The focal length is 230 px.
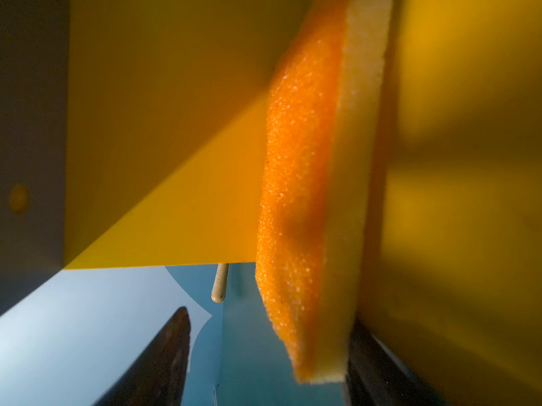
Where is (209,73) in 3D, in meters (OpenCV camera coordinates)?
(-0.031, -0.062, 0.110)

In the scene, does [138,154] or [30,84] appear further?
[138,154]

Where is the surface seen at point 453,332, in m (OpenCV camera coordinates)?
(0.044, 0.029, 0.060)

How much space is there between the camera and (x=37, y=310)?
43.1 cm

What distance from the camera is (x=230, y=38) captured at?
0.110m

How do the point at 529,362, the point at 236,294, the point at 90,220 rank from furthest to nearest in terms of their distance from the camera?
the point at 236,294 → the point at 90,220 → the point at 529,362

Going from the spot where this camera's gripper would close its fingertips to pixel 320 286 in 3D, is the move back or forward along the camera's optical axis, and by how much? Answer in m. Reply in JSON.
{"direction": "back", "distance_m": 0.023}

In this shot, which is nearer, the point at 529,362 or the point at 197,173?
the point at 529,362

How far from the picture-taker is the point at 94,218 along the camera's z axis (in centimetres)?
10.6

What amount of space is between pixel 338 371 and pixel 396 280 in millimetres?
34

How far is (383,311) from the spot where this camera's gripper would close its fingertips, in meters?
0.048

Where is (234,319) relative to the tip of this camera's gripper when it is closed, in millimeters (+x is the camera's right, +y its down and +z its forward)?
(-52, 127, 274)

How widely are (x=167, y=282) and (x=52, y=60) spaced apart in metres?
0.493

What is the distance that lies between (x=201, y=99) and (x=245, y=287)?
25.1 centimetres

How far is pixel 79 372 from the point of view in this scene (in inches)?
18.58

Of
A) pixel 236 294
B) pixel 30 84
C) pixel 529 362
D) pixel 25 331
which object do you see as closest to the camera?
pixel 529 362

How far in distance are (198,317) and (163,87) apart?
21.24 inches

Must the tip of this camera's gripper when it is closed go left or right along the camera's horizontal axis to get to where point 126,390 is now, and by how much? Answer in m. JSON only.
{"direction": "left", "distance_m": 0.030}

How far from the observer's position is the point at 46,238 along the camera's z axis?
0.093 meters

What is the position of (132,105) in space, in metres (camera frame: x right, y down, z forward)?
(-0.066, -0.044, 0.102)

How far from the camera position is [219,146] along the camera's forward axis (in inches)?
4.61

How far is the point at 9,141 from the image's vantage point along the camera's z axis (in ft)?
0.225

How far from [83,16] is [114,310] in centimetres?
54.0

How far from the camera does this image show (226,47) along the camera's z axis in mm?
111

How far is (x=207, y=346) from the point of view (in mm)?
554

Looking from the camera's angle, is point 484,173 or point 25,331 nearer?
point 484,173

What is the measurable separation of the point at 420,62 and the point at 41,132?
0.131 m
